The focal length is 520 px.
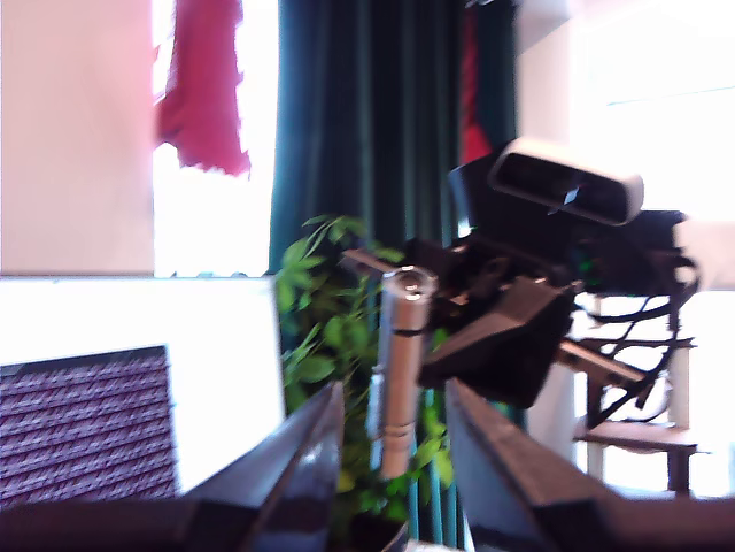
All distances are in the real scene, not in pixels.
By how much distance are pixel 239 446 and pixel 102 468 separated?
15.6 centimetres

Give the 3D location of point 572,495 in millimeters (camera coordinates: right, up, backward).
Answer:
(28, -31, -77)

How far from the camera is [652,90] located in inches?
99.53

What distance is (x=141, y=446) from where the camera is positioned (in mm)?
494

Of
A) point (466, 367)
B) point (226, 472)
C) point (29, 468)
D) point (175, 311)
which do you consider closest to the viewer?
point (226, 472)

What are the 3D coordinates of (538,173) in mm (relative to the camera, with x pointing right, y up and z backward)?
(85, 61, -282)

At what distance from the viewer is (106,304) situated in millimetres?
484

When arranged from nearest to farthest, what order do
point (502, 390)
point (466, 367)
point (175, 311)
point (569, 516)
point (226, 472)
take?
point (569, 516) → point (226, 472) → point (466, 367) → point (502, 390) → point (175, 311)

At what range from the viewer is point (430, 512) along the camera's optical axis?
114.1 centimetres

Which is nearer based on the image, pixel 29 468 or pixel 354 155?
pixel 29 468

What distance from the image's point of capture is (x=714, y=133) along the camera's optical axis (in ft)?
8.156

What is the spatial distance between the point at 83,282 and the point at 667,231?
1.556 ft

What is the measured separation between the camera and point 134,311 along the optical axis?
506 mm

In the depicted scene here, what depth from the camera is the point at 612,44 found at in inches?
97.88

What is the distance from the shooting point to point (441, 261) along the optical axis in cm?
26.6

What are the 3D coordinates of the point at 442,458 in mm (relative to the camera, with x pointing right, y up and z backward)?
(100, -278, -840)

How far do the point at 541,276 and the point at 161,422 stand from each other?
402mm

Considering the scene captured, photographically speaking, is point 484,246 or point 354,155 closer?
point 484,246

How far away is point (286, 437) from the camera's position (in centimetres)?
10.0

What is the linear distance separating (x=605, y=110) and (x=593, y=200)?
262.6cm

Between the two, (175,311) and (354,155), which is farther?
(354,155)

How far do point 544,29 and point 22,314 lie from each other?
8.231ft

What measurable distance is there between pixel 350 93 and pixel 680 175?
1959 mm
